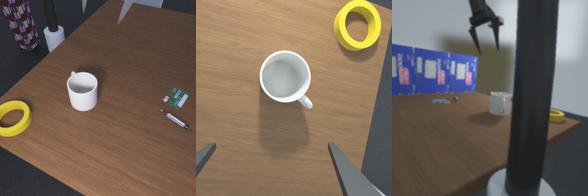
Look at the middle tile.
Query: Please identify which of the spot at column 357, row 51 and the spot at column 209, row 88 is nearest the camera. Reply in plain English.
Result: Looking at the spot at column 357, row 51 and the spot at column 209, row 88, what sits nearer the lens is the spot at column 209, row 88.
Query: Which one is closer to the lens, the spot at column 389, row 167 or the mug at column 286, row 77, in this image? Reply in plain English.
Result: In this photo, of the spot at column 389, row 167 and the mug at column 286, row 77, the one closer to the camera is the mug at column 286, row 77.
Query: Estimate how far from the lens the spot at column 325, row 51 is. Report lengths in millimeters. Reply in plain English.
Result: The depth of the spot at column 325, row 51 is 355 millimetres.
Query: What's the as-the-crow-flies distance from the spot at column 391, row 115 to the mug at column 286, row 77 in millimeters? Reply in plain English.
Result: A string stretched from the spot at column 391, row 115 to the mug at column 286, row 77 would measure 1512 millimetres.
